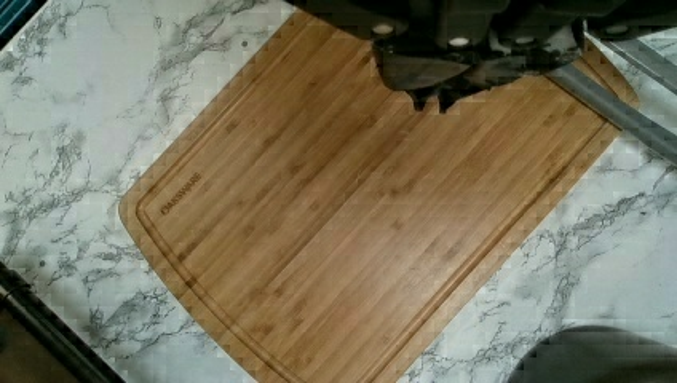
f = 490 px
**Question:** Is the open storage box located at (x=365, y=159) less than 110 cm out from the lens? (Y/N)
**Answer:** I can't tell, because I don't see any open storage box.

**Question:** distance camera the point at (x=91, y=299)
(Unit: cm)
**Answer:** roughly 45.6 cm

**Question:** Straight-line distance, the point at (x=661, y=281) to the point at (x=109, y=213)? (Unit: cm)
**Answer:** roughly 49.9 cm

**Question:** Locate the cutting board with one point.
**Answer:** (x=360, y=208)

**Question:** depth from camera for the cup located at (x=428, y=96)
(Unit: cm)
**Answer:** I can't tell, because I don't see any cup.

